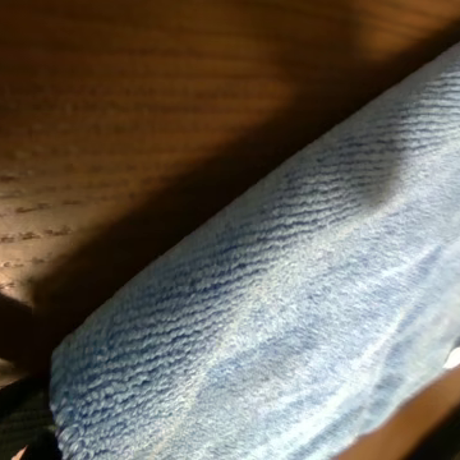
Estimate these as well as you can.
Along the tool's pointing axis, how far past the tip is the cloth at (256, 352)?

The cloth at (256, 352) is 1.0 inches ahead.

